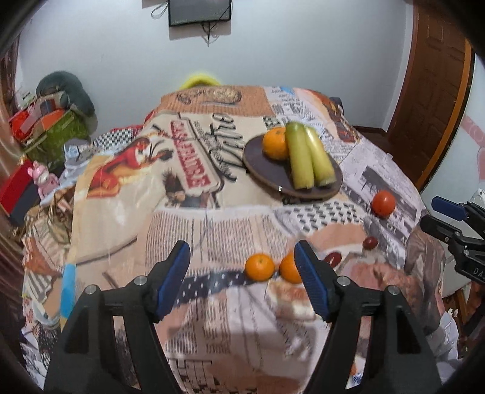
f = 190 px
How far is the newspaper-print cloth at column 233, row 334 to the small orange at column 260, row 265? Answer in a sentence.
Measured in 3D, the distance from the newspaper-print cloth at column 233, row 334 to the small orange at column 260, row 265 is 83 millimeters.
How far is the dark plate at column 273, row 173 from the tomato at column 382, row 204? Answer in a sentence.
Between the dark plate at column 273, row 173 and the tomato at column 382, row 204, the distance is 211 millimeters.
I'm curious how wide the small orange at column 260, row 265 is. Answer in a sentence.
The width across the small orange at column 260, row 265 works out to 34 millimeters.
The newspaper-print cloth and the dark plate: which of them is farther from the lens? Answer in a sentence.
Given the newspaper-print cloth and the dark plate, the farther one from the lens is the dark plate.
